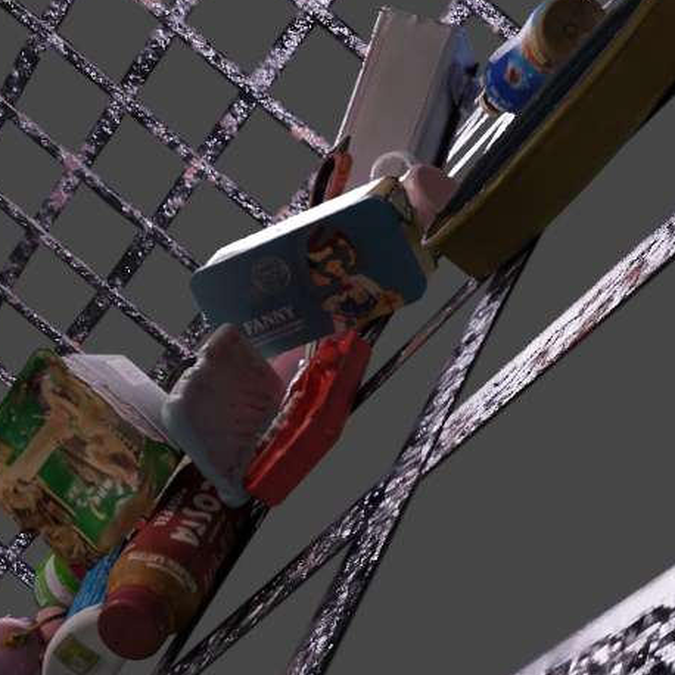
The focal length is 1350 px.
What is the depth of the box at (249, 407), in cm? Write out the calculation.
Opposite edges: (160, 410), (352, 410)
True size: about 12.7 cm
Size in pixels = 352 - 160 = 192 px
Depth = focal length * true size / size in pixels = 1350 * 12.7 / 192 = 89.3 cm
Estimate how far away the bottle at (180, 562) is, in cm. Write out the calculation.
Opposite edges: (214, 488), (104, 646)
True size: about 11.8 cm
Size in pixels = sqrt((214 - 104)^2 + (646 - 488)^2) = 193 px
Depth = focal length * true size / size in pixels = 1350 * 11.8 / 193 = 82.5 cm
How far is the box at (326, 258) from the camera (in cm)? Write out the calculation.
Opposite edges: (205, 322), (420, 226)
True size: about 17.5 cm
Size in pixels = sqrt((420 - 205)^2 + (322 - 226)^2) = 235 px
Depth = focal length * true size / size in pixels = 1350 * 17.5 / 235 = 100.5 cm
